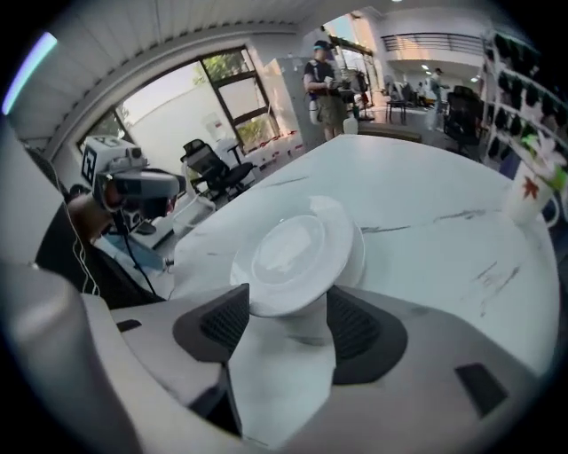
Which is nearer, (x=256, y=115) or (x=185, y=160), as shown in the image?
(x=185, y=160)

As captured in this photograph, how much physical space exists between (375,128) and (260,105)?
94.92 inches

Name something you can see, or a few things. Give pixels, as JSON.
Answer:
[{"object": "person", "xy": [328, 83]}]

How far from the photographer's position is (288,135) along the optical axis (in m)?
2.415

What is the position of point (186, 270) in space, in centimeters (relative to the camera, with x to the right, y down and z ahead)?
(-20.1, 9.7, 22.3)

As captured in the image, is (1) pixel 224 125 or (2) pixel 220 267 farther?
(1) pixel 224 125

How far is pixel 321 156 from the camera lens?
1.226 feet

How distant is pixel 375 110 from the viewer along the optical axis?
115.33 inches

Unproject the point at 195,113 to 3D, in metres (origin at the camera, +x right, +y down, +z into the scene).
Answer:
(-1.647, -1.970, 1.723)

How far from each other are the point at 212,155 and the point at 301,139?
5.614 feet

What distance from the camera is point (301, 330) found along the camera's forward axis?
11.3 centimetres

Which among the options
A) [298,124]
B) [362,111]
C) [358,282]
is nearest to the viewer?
[358,282]

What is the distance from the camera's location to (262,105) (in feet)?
7.577

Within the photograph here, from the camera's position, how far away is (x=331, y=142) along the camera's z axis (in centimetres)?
44.1

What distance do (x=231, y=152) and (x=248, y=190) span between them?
1.957m

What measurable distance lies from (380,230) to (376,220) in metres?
0.018

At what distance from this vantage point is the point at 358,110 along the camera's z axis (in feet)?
9.299

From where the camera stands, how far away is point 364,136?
0.405 m
